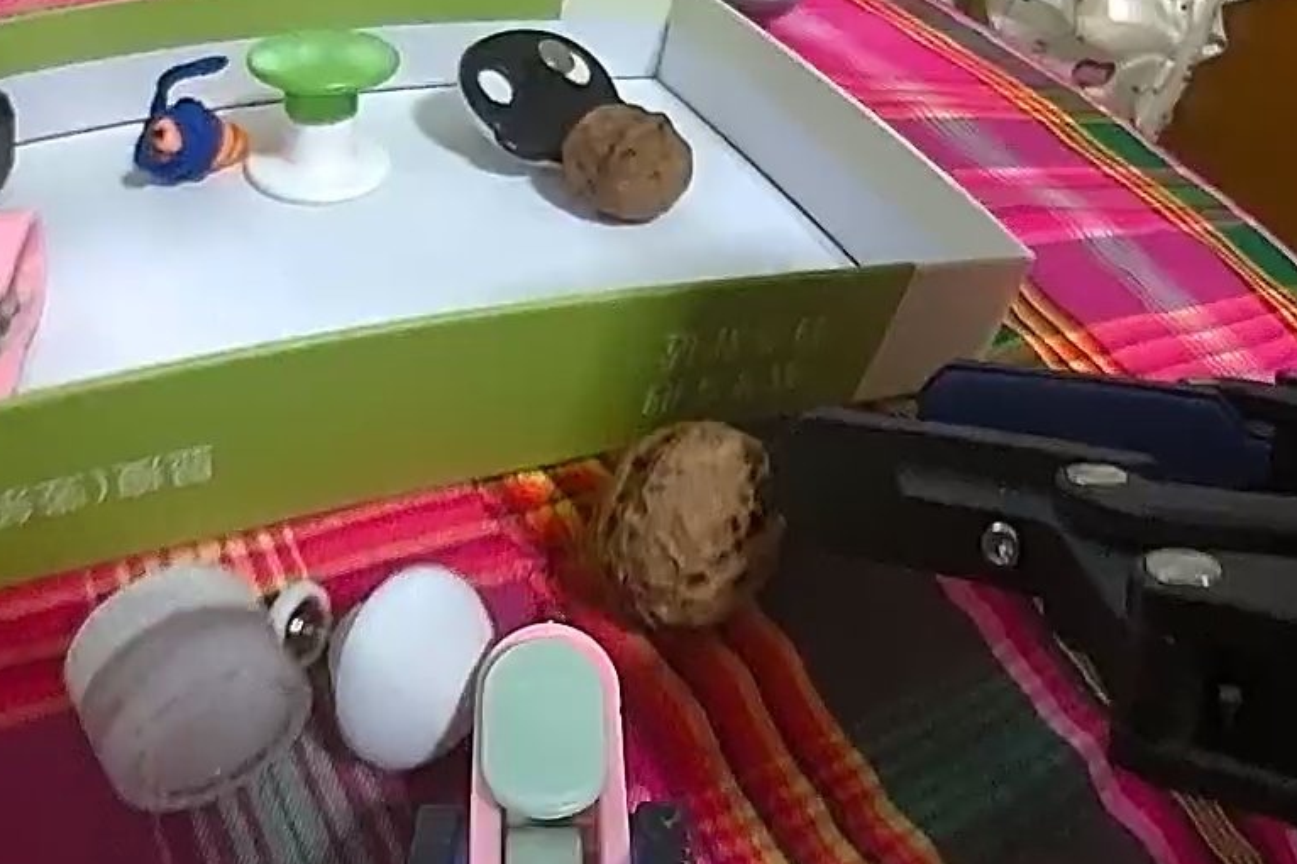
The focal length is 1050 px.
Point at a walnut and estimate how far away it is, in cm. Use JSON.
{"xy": [689, 520], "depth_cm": 13.9}
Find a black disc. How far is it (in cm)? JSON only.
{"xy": [529, 78], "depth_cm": 22.9}
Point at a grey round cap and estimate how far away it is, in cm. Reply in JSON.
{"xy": [180, 688], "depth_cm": 11.0}
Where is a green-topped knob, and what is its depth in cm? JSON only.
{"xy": [317, 105], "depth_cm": 20.2}
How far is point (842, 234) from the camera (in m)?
0.23
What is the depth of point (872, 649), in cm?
15.9
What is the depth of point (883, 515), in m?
0.13
